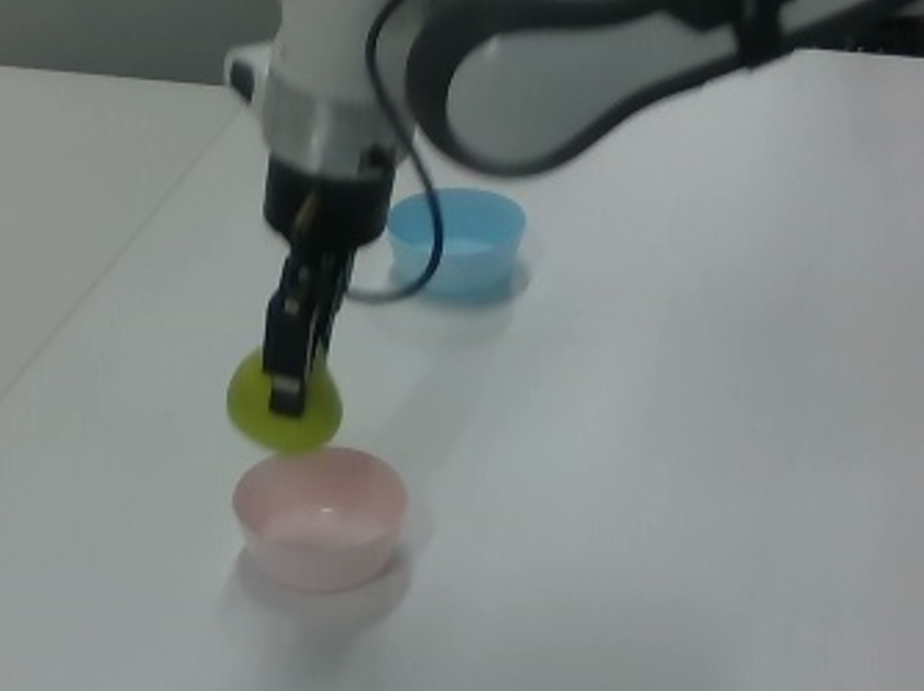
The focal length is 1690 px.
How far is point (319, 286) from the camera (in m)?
0.99
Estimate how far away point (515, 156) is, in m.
0.82
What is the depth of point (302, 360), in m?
0.99
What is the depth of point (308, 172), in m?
0.97
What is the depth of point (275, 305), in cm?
97.2
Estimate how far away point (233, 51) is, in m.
0.99
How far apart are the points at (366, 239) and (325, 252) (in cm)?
2.6
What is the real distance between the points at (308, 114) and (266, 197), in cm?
7.6
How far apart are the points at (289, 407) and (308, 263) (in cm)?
10.2
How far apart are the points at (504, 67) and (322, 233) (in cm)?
20.0
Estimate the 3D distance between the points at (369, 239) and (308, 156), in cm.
7.2
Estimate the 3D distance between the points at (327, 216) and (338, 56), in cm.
10.0
